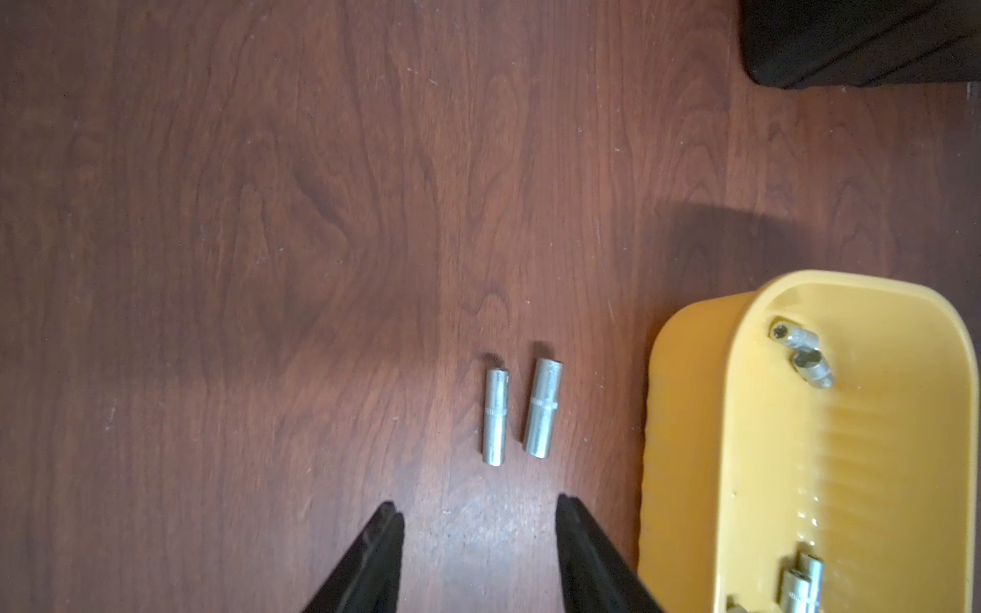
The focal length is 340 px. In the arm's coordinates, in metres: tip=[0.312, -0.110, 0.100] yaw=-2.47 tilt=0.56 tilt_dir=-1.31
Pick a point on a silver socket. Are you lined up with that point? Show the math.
Silver socket: pixel (543, 405)
Spot straight below the gripper: (445, 419)
Gap right in the picture ≈ 0.051 m
Gap up in the picture ≈ 0.007 m
Picture right, in the arm's axes = (cos(yaw), sin(yaw)) = (cos(-2.47), sin(-2.47)) = (-0.783, -0.622)
Picture up, in the arm's axes = (-sin(yaw), cos(yaw)) = (0.622, -0.783)
Move = gap right × picture right + gap up × picture up = 0.051 × (-0.783, -0.622) + 0.007 × (0.622, -0.783) = (-0.036, -0.037) m
Target = tip + move = (0.312, -0.110) + (-0.036, -0.037) = (0.276, -0.147) m
Distance to move = √((-0.036)² + (-0.037)²) = 0.052 m
Lined up (within 0.02 m)? 0.052 ≥ 0.02, so no
